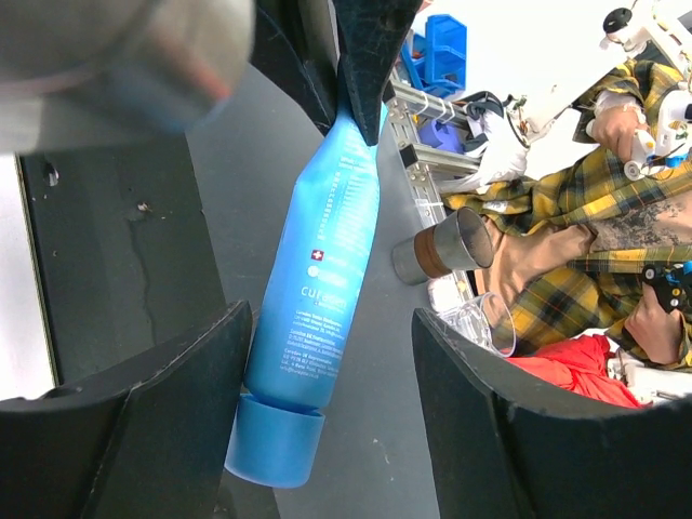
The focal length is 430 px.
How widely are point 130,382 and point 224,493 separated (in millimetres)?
300

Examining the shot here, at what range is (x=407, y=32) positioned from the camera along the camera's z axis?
0.098m

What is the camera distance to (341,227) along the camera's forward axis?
143mm

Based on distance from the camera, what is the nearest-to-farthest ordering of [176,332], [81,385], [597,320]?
[81,385] < [176,332] < [597,320]

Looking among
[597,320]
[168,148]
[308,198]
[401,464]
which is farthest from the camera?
[597,320]

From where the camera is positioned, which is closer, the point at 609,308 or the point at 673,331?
the point at 673,331

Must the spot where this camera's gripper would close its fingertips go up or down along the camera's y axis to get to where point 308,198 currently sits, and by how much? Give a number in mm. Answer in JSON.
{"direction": "up", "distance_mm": 40}

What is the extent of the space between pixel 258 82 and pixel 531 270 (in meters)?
0.681

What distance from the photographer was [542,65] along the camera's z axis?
208.2cm

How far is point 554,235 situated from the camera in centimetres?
90.2

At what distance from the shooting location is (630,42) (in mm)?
771

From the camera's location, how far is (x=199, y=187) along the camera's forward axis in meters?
0.404

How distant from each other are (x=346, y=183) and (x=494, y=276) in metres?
0.848

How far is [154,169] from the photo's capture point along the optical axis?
1.234 feet

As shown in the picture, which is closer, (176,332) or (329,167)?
(329,167)

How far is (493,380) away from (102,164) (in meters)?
0.362

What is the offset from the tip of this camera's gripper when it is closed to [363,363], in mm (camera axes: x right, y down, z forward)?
(28, 96, 333)

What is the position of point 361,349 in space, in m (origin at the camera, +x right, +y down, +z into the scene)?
(0.021, 0.098, 0.489)

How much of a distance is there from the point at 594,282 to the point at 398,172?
52.8cm

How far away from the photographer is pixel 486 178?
86.8cm

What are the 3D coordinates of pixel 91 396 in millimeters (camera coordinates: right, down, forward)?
(-41, 21, 68)

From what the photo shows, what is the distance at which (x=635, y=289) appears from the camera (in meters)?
0.849

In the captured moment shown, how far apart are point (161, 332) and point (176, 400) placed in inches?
10.93

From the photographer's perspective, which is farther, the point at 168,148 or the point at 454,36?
the point at 454,36

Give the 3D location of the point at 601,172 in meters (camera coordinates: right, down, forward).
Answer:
(0.543, -0.193, 0.886)

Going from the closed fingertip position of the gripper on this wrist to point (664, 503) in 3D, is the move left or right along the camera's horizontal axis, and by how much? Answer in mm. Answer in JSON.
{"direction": "right", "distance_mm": 30}

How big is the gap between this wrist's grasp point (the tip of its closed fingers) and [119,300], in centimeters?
23.9
